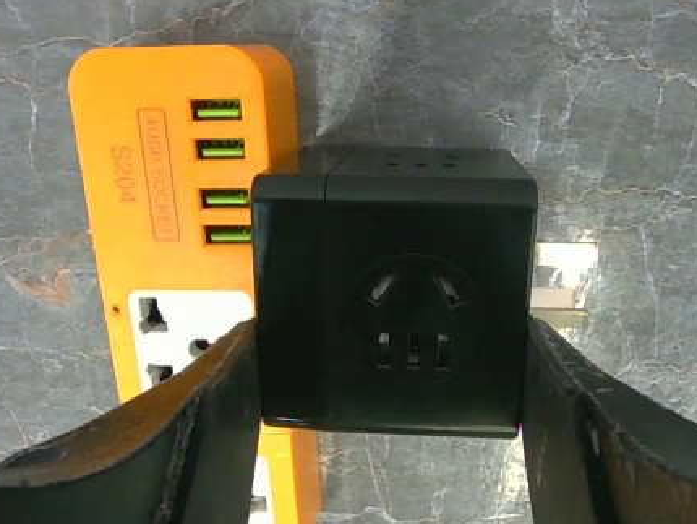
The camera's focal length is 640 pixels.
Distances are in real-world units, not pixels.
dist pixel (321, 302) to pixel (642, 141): 10 cm
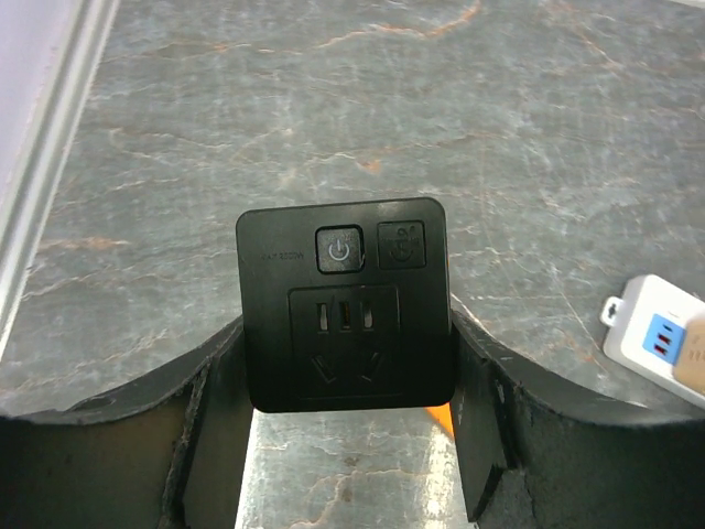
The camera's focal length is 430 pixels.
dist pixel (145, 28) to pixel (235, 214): 20 cm
